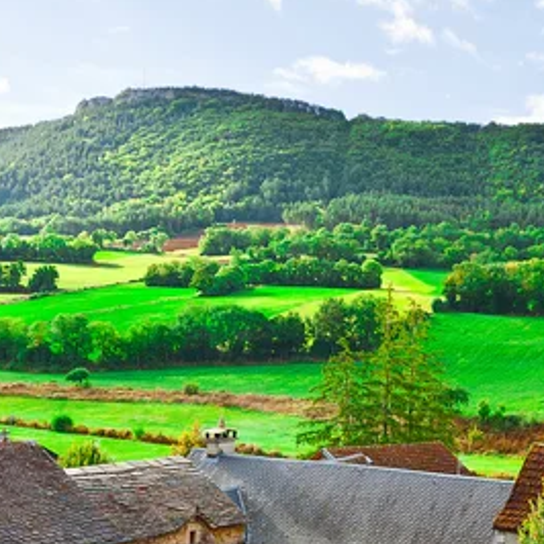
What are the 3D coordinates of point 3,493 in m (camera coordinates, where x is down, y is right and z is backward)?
(6.17, -7.49, -30.58)

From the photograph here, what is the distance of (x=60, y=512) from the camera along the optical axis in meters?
31.0

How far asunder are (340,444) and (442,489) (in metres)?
29.5

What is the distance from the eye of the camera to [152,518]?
34577 millimetres

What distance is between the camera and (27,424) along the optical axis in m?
78.7

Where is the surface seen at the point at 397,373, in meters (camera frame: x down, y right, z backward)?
(6.27, 7.72, -68.92)

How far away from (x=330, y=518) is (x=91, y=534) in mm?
10786

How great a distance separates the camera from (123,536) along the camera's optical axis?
1244 inches

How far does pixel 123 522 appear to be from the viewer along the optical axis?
33344 mm

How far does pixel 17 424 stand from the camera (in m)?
78.7

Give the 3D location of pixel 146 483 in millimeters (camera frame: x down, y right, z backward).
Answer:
(7107, -4222, -37055)

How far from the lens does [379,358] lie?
69171 millimetres

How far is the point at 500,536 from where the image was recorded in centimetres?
3212

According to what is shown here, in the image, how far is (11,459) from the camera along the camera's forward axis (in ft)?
108

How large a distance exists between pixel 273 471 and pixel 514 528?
1194cm

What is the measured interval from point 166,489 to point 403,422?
108 ft

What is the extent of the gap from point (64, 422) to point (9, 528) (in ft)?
161

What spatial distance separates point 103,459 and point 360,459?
64.5ft
